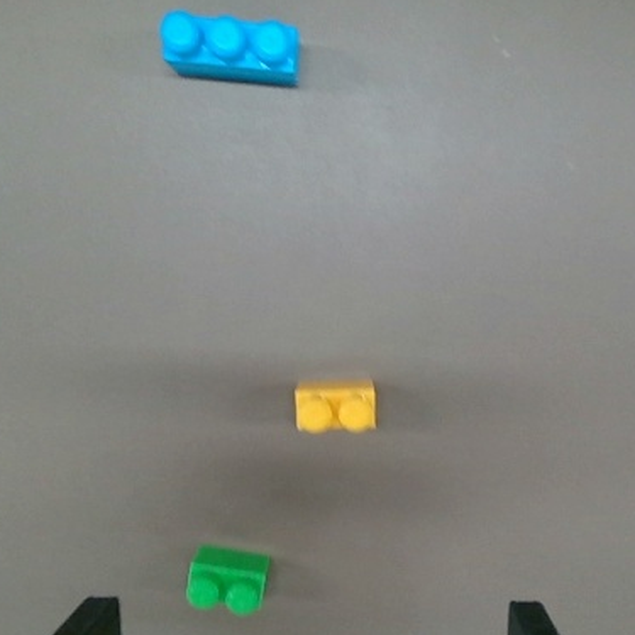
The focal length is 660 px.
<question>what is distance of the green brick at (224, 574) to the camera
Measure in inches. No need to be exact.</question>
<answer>Around 21 in</answer>
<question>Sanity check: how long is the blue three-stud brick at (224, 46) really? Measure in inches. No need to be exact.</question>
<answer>Around 4 in</answer>
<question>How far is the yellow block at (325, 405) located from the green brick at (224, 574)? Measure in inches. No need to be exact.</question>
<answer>Around 7 in</answer>
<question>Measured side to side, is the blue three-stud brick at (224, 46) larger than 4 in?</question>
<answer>No</answer>
